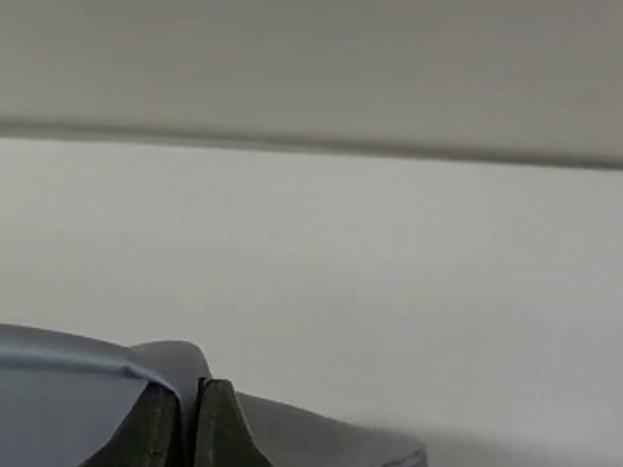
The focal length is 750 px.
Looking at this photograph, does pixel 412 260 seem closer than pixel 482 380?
No

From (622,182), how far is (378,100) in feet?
0.534

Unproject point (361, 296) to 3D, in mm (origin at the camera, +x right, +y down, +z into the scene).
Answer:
(31, 41, 491)

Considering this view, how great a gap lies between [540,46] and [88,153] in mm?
341

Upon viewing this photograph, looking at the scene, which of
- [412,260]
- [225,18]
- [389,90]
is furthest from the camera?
[412,260]

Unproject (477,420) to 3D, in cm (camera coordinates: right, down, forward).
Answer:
(9.7, 11.1, 44.8)

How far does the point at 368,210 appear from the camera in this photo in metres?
0.515

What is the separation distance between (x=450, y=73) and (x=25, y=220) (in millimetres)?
335

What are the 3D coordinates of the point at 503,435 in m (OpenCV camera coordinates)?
(0.111, 0.118, 0.442)

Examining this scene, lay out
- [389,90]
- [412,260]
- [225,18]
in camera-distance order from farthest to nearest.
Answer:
[412,260] → [389,90] → [225,18]

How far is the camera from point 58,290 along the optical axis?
20.95 inches

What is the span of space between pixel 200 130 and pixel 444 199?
0.586ft

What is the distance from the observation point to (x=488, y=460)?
1.434 ft

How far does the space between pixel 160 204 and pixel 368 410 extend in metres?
0.214

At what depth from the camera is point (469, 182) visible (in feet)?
1.678

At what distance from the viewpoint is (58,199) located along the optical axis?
0.565 meters

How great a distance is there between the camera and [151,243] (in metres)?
0.534

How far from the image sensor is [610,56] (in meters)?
0.393

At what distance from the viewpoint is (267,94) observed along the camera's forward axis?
482 millimetres

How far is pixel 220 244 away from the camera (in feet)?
1.721

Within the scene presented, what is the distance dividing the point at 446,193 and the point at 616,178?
0.103 metres

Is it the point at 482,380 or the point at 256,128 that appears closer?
the point at 482,380
